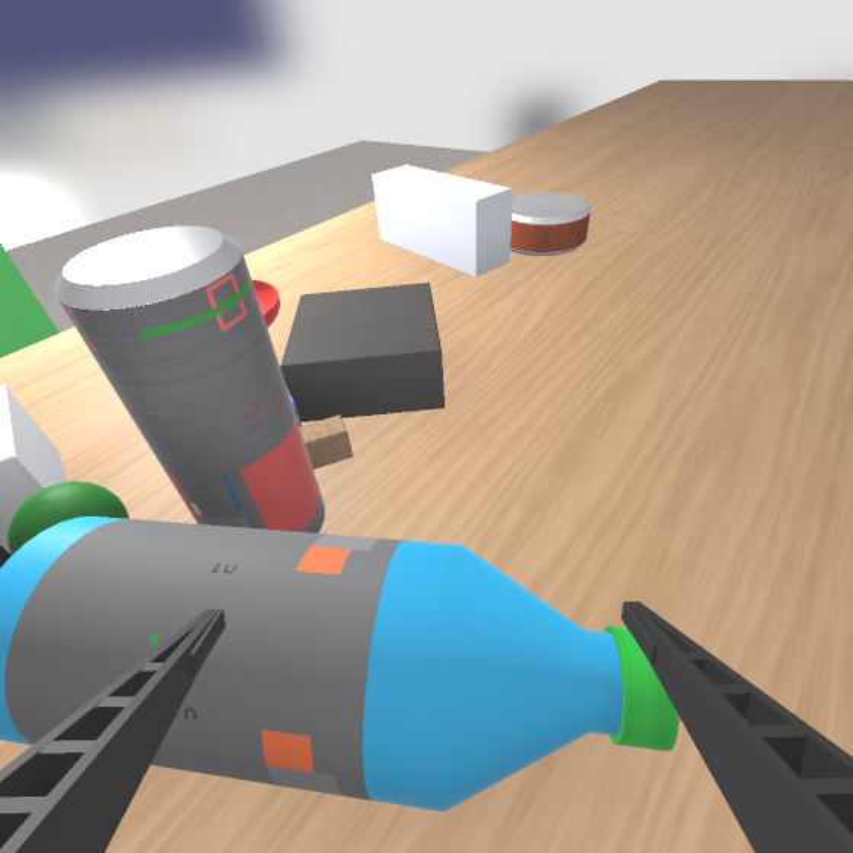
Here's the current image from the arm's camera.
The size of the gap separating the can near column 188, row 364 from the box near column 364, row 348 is 0.05 m.
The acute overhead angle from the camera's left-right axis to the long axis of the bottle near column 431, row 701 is 8 degrees.
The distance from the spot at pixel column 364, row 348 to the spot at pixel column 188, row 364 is 0.14 m.
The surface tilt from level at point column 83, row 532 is 25 degrees.
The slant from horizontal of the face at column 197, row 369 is 90 degrees.
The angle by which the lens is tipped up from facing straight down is 49 degrees.
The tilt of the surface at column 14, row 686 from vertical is 38 degrees.
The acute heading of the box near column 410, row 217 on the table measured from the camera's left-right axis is 49 degrees.
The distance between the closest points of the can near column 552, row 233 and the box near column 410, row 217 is 0.02 m.
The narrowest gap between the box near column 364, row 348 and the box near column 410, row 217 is 0.10 m.
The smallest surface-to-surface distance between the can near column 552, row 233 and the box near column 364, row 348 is 0.16 m.
